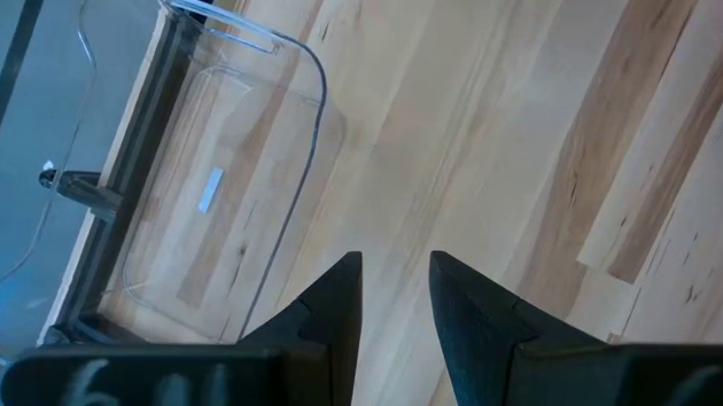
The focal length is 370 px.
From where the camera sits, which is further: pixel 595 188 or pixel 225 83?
pixel 225 83

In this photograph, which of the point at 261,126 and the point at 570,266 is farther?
the point at 261,126

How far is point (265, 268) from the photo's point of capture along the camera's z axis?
322 mm

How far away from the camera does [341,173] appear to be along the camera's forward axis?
0.311 meters

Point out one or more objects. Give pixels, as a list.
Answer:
- clear basket [215, 192]

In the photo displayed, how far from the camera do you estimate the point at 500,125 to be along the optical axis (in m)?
0.290

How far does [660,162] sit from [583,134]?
0.190 feet

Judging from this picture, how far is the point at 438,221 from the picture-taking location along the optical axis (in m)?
0.298

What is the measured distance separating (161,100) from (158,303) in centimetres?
18.2

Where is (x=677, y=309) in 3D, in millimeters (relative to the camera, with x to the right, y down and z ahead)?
(234, 79, 269)

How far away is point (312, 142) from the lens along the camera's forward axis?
314 millimetres

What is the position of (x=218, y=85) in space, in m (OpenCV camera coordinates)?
(-0.126, -0.104, 0.328)

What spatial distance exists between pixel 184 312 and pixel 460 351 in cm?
31.9

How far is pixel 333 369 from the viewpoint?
61 millimetres

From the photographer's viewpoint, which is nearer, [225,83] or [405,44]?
[405,44]

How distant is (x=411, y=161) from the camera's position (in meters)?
0.301

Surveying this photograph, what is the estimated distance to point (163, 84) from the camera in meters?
0.323

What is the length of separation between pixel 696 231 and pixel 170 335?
1.434 ft
